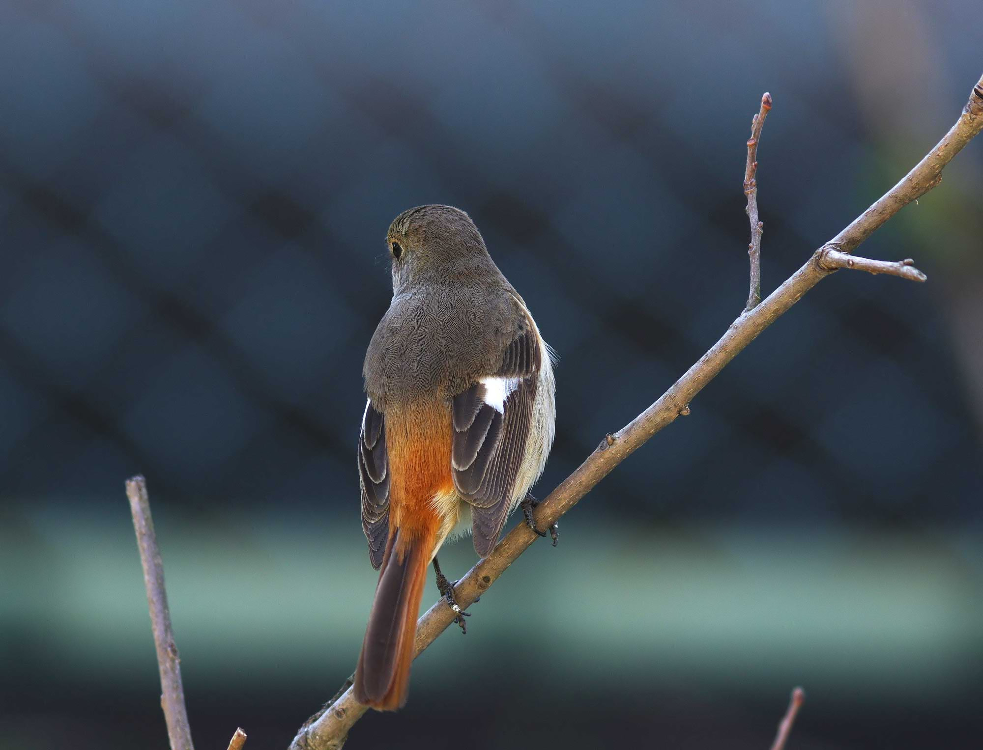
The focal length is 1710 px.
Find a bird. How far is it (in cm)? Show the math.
Pixel: (443, 425)
Edges: (396, 708), (471, 221)
Apparent size = √((471 − 396)² + (708 − 221)²) = 493 px
Physical size ≈ 13.8 cm
Depth = focal length × physical size / apparent size = 1710 × 13.8 / 493 = 47.9 cm
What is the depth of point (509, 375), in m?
0.489
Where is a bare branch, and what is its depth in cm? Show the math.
Pixel: (754, 201)
Edges: (752, 309), (766, 91)
Apparent size = √((766 − 752)² + (309 − 91)²) = 218 px
Physical size ≈ 5.1 cm
Depth = focal length × physical size / apparent size = 1710 × 5.1 / 218 = 40.0 cm
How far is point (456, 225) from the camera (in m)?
0.547
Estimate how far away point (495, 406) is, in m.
0.477
